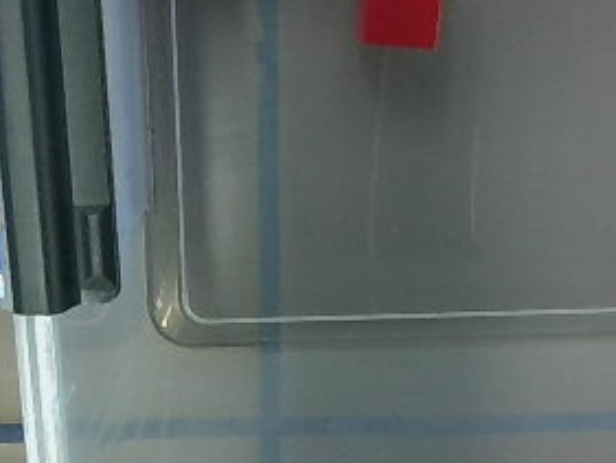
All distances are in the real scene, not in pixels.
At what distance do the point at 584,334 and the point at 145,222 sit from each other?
0.714 feet

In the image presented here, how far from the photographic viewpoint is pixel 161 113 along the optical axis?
0.462m

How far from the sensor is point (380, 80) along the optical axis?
470 mm

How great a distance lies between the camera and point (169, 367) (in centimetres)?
49.3

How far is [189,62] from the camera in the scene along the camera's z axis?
0.458 meters

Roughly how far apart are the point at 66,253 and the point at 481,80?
0.797 feet

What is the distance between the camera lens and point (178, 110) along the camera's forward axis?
463 mm

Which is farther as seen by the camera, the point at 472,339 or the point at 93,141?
the point at 472,339

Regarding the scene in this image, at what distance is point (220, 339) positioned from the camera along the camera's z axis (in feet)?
1.609

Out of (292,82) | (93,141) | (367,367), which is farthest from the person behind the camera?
(367,367)

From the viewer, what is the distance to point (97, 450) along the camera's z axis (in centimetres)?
34.9

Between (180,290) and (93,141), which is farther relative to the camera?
(180,290)

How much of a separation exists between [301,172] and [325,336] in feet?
0.268

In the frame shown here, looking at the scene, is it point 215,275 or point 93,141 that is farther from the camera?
point 215,275

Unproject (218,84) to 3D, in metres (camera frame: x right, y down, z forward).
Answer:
(-0.041, -0.067, 0.462)

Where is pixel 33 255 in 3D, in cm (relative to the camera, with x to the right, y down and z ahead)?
(-8.1, 0.7, 29.4)

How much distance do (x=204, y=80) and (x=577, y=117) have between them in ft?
0.564

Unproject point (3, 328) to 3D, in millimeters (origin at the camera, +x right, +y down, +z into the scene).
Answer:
(-147, 47, 481)

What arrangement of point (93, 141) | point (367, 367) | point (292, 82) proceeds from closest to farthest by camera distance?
point (93, 141), point (292, 82), point (367, 367)

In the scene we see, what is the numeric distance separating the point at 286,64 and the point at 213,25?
0.037m

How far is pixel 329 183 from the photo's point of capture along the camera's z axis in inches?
18.83

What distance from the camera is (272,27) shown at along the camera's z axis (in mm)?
459

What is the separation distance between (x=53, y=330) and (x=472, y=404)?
0.265 m
